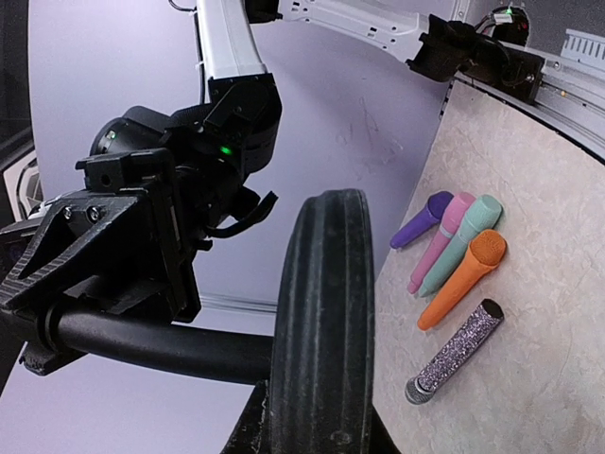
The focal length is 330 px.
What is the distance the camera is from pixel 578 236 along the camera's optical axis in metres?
0.27

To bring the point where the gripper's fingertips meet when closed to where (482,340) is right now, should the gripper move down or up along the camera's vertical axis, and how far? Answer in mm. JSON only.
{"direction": "down", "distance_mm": 104}

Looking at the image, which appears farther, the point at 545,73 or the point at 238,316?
the point at 238,316

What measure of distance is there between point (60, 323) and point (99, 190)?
0.08 metres

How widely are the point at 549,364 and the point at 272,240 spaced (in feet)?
2.23

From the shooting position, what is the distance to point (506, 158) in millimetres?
406

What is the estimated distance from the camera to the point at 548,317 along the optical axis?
11.71 inches

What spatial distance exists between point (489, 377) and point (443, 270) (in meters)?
0.19

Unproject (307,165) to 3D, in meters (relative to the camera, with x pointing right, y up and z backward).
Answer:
(0.009, 0.137, -0.738)

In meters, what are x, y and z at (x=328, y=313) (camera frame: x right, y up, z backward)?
(0.005, -0.016, -0.061)

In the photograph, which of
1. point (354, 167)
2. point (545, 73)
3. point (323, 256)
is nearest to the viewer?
point (323, 256)

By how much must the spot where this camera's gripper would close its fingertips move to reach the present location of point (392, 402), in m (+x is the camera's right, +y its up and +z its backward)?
(0.187, -0.317, -0.527)

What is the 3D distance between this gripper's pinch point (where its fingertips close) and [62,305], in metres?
0.10

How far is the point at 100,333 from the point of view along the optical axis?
0.10 meters

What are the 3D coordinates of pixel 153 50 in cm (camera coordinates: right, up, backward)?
(-30.2, 35.7, -56.3)

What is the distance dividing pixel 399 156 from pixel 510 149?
1.141ft

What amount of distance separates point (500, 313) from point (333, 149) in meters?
0.48

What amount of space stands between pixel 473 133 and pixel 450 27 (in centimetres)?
19.6

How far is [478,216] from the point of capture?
40.9cm

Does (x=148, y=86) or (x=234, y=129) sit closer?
(x=234, y=129)

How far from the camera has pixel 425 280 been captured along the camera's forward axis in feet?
1.80

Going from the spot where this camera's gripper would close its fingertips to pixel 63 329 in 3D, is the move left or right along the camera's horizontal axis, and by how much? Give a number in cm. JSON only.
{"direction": "left", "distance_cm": 9.1}

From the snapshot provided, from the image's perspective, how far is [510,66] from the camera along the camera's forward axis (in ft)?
1.20

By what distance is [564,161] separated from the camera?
29.8 cm

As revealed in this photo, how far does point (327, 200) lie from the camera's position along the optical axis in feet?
0.26

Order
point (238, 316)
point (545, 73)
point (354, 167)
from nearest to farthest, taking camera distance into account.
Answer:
point (545, 73)
point (354, 167)
point (238, 316)

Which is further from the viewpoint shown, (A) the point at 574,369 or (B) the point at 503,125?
(B) the point at 503,125
